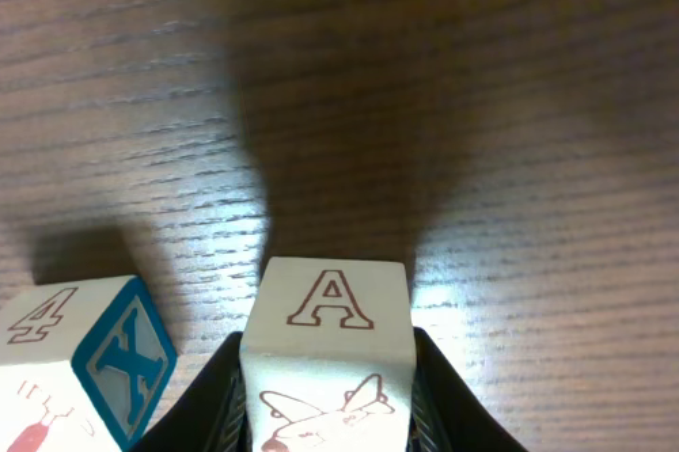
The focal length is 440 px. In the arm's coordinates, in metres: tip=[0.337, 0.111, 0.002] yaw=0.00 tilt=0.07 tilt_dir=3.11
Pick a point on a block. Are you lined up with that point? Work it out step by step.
Block: at (327, 306)
Where the gripper would land: (319, 368)
Error right in the image ≈ 0.002 m
Error up in the image ≈ 0.019 m
Image right, in the arm's axes = (cos(yaw), sin(yaw)) = (cos(0.00), sin(0.00)) = (1.000, 0.000)
Image up, in the arm's axes = (-sin(yaw), cos(yaw)) = (0.000, 1.000)
Move = error right × image right + error up × image up = 0.002 × (1.000, 0.000) + 0.019 × (0.000, 1.000) = (0.002, 0.019) m
Goal = tip + move = (0.337, 0.111) + (0.002, 0.019) = (0.339, 0.130) m
Length of the move = √(0.002² + 0.019²) = 0.019 m
Lined up (within 0.02 m)? 0.019 < 0.02, so yes
